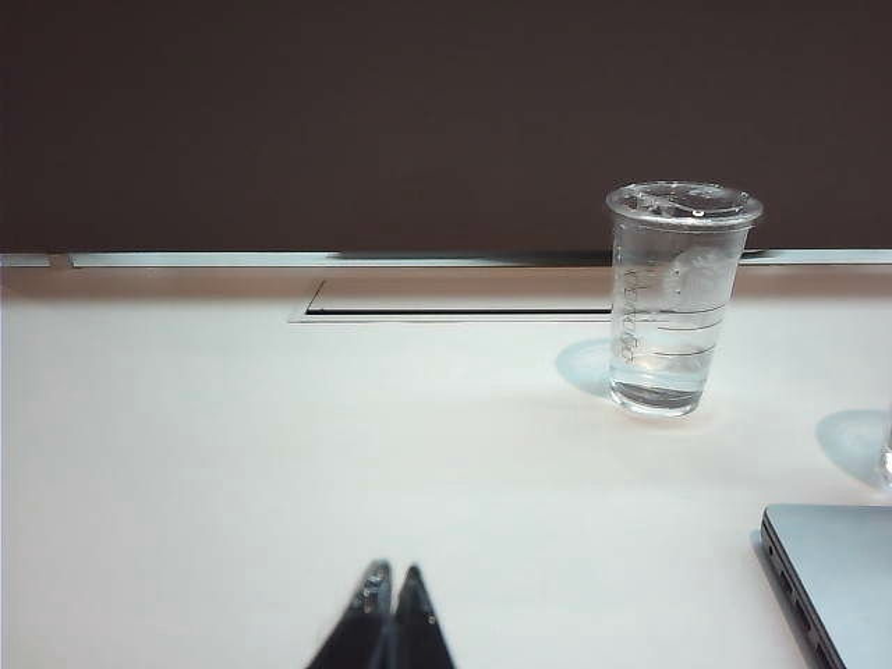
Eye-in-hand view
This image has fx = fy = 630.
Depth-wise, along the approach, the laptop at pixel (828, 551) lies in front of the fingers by 0.152 meters.
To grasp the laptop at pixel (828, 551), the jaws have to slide right.
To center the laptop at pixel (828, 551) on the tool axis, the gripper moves 0.184 meters to the right and 0.157 meters down.
